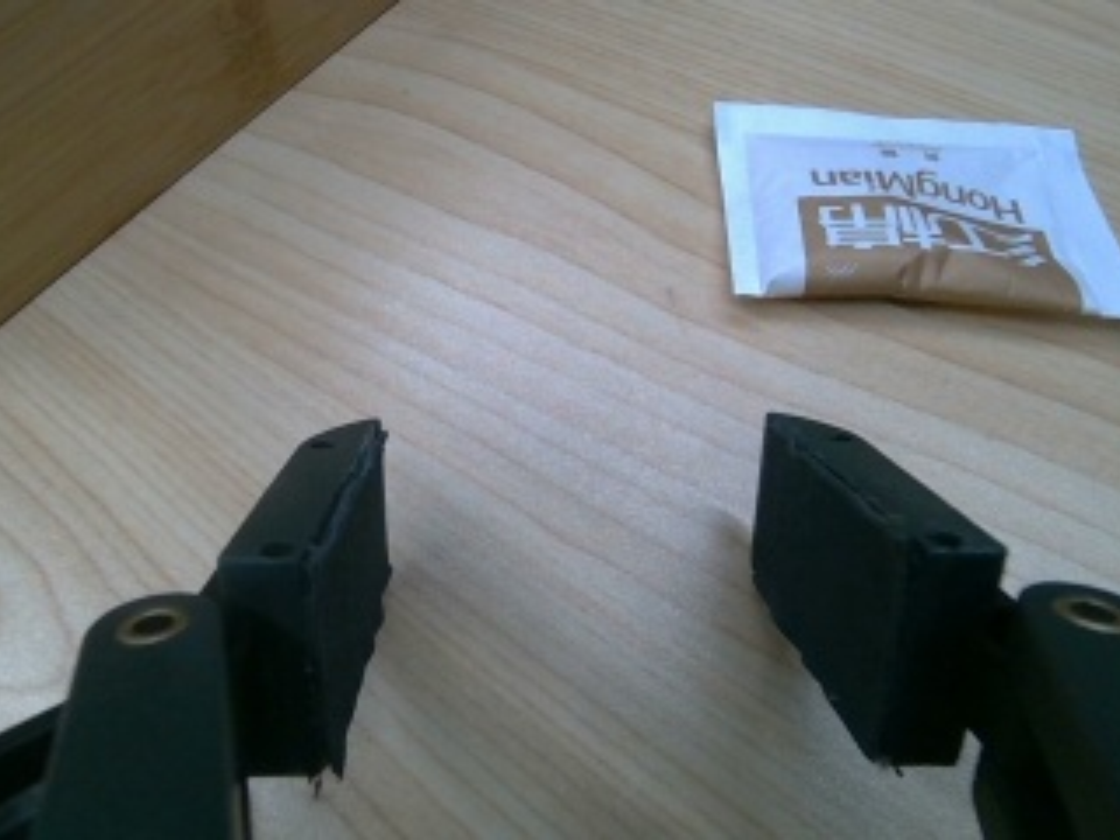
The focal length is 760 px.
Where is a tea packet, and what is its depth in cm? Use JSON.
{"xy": [936, 211], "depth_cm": 12.9}
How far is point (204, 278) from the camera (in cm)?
13.8
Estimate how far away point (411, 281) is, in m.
0.136
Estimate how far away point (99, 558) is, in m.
0.112
